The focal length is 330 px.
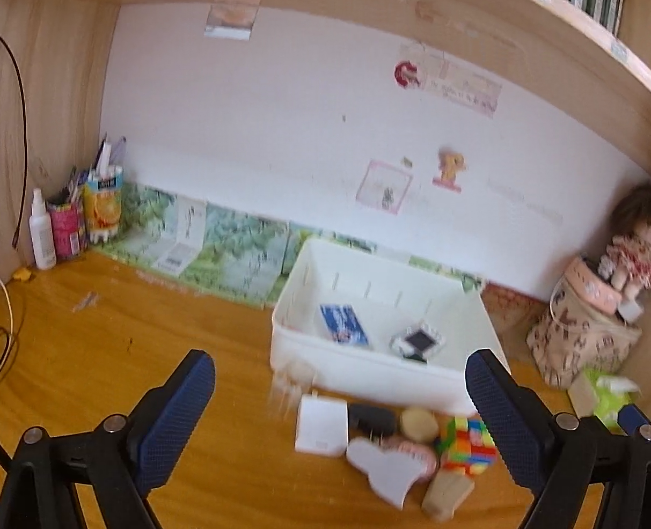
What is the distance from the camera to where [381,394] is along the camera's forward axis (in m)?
0.39

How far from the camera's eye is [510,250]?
52.6 centimetres

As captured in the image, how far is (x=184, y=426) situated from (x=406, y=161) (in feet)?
1.56

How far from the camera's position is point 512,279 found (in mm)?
551

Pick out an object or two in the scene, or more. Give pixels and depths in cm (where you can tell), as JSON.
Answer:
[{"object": "blue packet", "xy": [343, 324], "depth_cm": 46.0}, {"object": "spray bottle", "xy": [41, 230]}, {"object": "colourful cube", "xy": [468, 443], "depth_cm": 29.8}, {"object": "white bin", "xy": [368, 378], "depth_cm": 37.1}]

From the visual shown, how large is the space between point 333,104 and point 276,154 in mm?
119

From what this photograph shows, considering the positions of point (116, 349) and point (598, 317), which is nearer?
point (116, 349)

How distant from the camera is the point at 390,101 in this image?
44.0 centimetres

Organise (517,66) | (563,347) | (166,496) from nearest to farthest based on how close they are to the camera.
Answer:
(166,496) < (517,66) < (563,347)

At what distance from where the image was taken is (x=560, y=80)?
371mm

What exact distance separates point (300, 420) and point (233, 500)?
4.45 inches

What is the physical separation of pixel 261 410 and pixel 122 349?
7.63 inches

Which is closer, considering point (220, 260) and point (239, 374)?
point (239, 374)

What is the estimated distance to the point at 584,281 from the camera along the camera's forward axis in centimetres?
44.7

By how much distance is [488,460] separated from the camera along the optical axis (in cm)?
28.7

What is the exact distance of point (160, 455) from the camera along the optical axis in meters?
0.07

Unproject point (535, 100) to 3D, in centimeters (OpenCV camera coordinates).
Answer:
(33.0, -26.0, 39.9)

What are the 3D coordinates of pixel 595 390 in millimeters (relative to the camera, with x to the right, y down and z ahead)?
(468, 222, 401)
